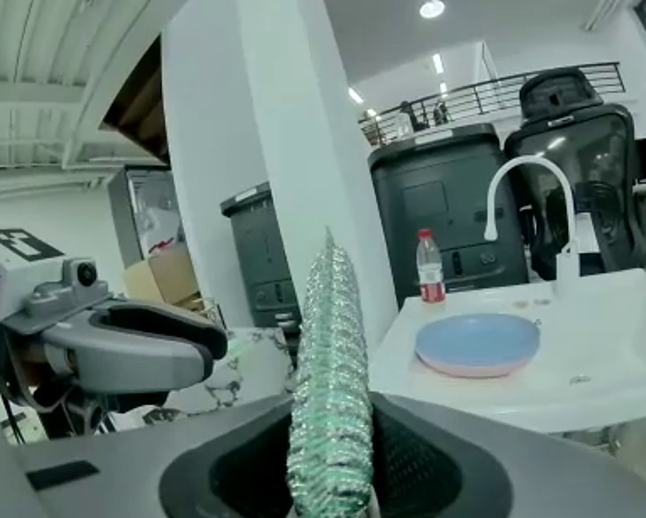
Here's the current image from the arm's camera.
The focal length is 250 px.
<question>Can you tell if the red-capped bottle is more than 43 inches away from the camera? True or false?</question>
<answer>false</answer>
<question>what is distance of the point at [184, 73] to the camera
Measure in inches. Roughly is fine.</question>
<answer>49 inches</answer>
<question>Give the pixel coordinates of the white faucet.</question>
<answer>[569, 267]</answer>
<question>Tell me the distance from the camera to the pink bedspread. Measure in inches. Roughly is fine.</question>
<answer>can't see any pink bedspread</answer>
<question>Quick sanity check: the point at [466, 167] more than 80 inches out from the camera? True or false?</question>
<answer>false</answer>
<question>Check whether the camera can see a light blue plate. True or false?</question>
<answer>true</answer>
